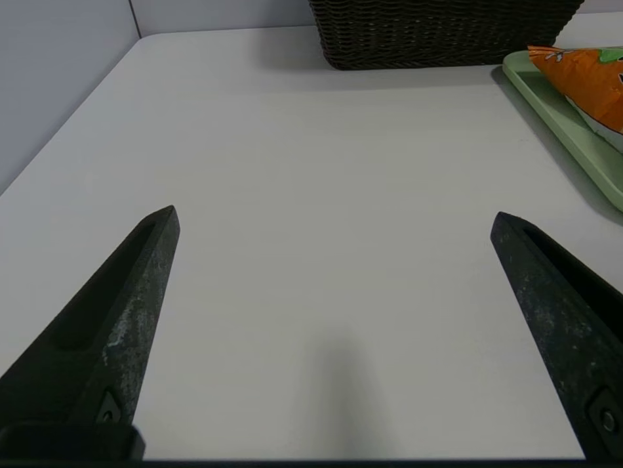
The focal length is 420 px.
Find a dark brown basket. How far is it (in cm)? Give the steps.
Position in the image: (382, 30)
Edge pixels: (319, 32), (559, 32)
Size in pixels = 559 - 319 = 240 px
Actual size ≈ 23.7 cm
Distance from the camera = focal length * actual size / size in pixels = 420 * 23.7 / 240 = 41.5 cm
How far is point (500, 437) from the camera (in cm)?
16.9
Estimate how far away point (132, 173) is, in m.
0.331
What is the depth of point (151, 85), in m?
0.457
